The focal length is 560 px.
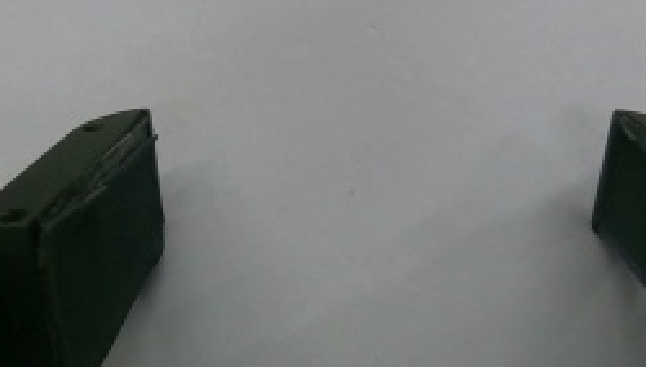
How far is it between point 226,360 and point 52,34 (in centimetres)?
8.0

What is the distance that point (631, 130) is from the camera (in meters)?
0.08

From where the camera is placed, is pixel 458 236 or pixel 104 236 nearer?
pixel 104 236

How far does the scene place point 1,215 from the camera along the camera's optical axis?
0.06 m

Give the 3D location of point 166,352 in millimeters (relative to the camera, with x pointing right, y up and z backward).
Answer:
(-26, -29, -98)

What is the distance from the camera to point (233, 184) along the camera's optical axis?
109 millimetres

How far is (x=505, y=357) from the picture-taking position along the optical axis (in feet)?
0.32

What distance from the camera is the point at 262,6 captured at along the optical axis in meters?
0.12

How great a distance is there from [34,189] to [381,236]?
0.06 m

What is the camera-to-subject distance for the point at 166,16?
0.12 meters

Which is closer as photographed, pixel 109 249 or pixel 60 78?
pixel 109 249

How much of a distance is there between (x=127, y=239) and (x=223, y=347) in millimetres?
28

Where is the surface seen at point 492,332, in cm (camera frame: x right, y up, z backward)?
(3.0, -2.6, -9.8)

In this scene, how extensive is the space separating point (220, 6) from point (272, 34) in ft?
0.05

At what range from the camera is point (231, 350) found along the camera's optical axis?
0.322ft

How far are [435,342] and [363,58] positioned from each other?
0.195ft

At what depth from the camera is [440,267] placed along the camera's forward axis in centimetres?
10.3

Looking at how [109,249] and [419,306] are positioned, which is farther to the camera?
[419,306]

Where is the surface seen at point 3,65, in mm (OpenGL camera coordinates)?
(-68, 25, -121)

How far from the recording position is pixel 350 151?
0.11 meters

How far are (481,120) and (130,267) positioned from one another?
72 millimetres
